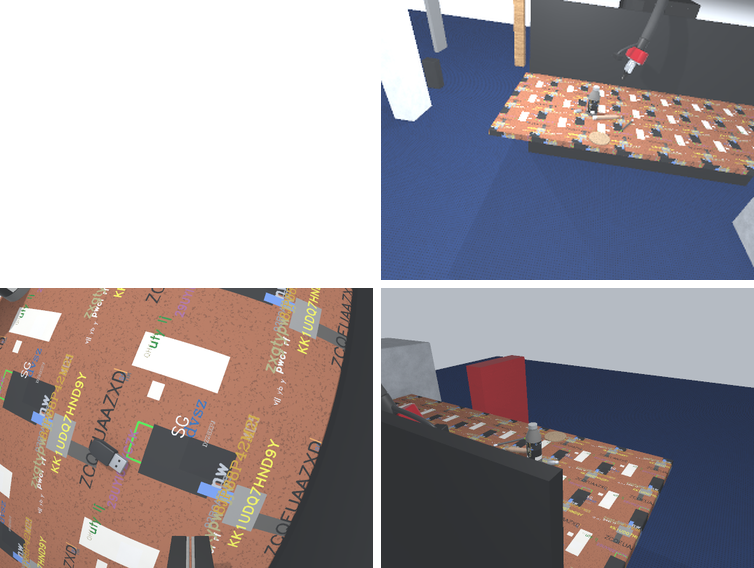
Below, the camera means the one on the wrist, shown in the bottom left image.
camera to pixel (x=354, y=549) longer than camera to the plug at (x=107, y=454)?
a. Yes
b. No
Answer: a
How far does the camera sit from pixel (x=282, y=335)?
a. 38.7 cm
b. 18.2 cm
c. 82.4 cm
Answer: b
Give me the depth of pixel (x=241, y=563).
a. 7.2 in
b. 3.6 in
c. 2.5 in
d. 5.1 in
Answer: a
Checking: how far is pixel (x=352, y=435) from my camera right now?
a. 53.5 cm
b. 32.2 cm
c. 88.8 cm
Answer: b
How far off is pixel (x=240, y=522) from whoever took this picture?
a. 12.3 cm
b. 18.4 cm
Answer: b
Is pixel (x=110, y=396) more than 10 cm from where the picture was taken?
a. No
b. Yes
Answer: b
